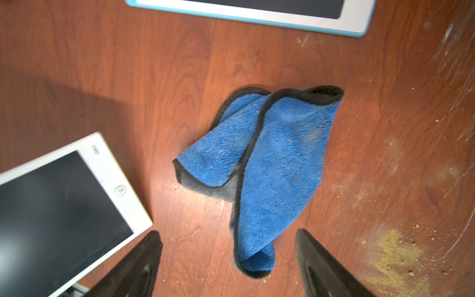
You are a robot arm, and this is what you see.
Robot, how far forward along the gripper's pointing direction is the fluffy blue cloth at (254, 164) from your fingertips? 98 millimeters
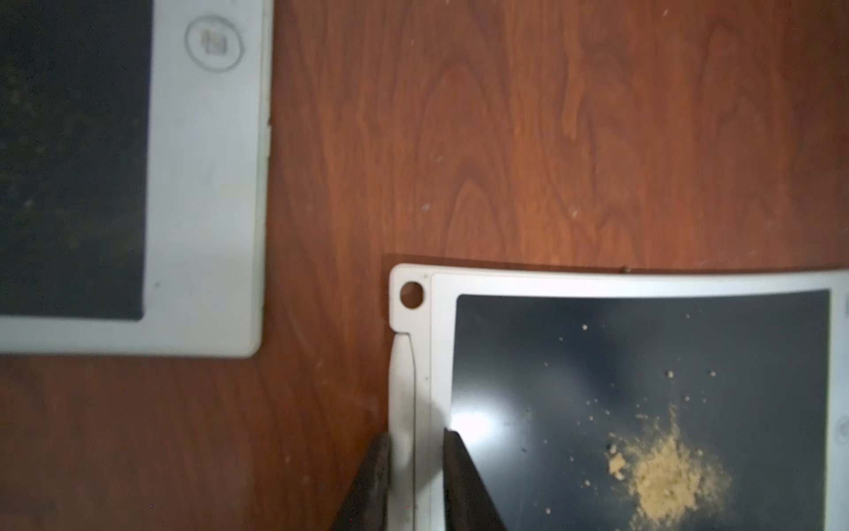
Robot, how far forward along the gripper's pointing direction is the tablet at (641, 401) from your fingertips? 23 millimeters
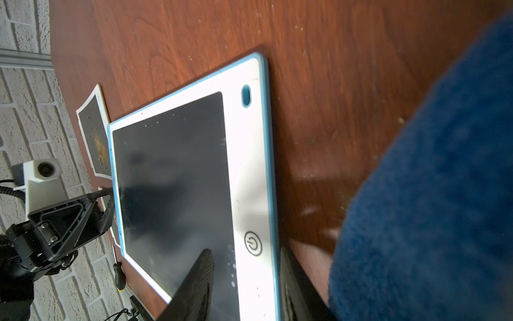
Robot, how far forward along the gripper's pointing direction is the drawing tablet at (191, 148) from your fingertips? 61 millimeters
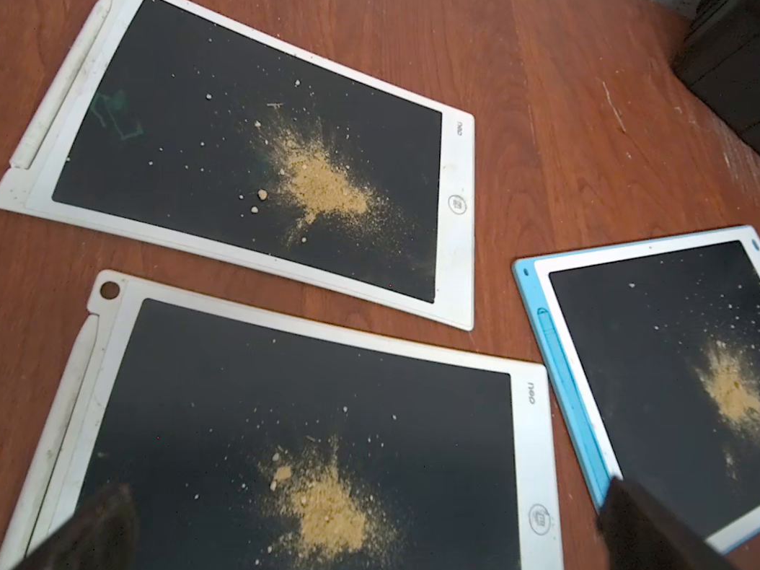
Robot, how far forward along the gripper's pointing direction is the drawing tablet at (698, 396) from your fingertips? 185 millimeters
